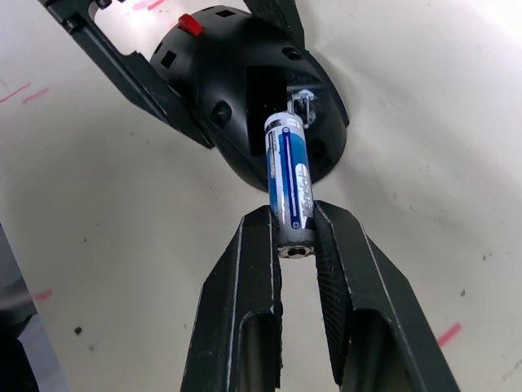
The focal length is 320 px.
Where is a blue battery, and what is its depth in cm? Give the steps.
Pixel: (289, 184)
Edges: (269, 187), (311, 182)
Apparent size = √((311 - 269)² + (187 - 182)²) = 42 px
Real size ≈ 1.3 cm
Depth = focal length · real size / apparent size = 320 · 1.3 / 42 = 9.9 cm
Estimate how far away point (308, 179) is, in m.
0.10
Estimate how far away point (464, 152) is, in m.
0.14
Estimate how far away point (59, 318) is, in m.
0.14
